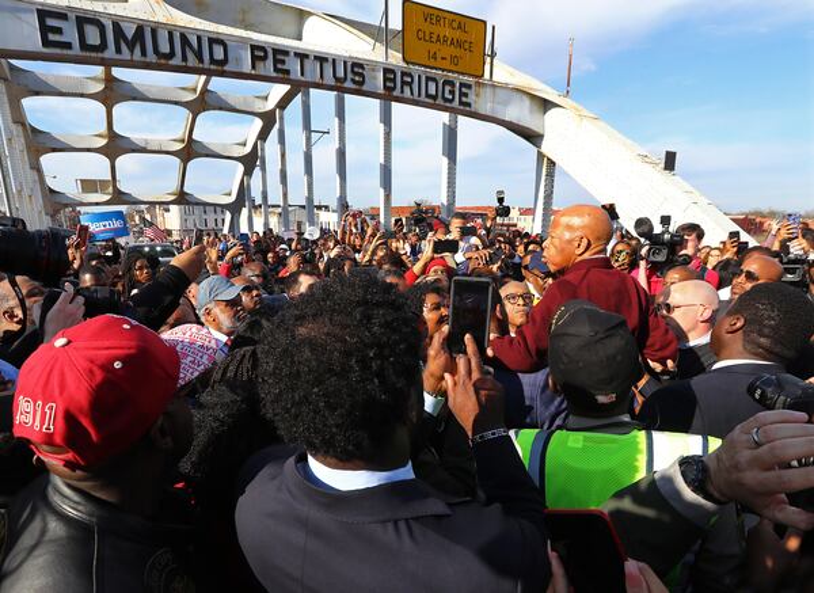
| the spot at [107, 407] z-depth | 60.0 centimetres |
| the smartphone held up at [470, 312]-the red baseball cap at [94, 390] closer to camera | the red baseball cap |
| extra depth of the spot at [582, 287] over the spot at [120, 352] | 57.3 centimetres |
